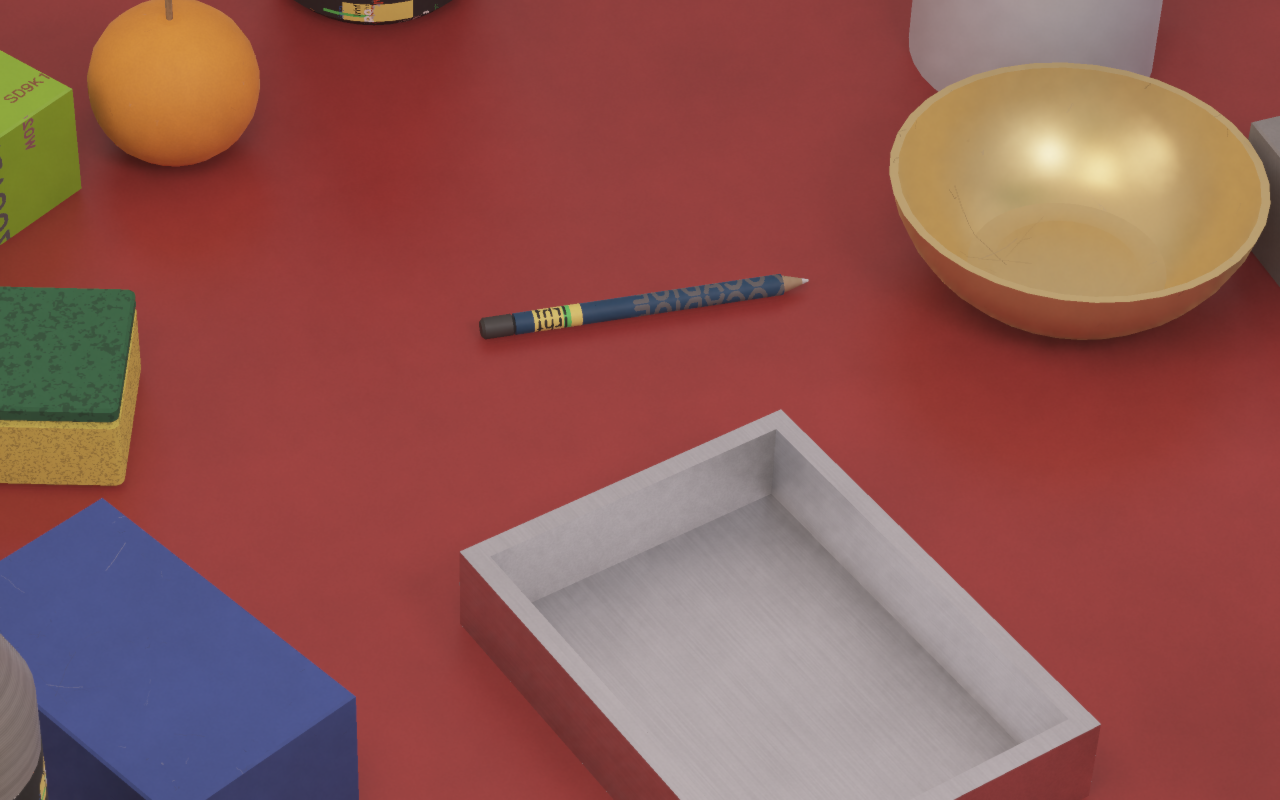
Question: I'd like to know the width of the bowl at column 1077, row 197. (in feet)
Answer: 0.4

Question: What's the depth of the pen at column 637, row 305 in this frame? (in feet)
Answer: 4.1

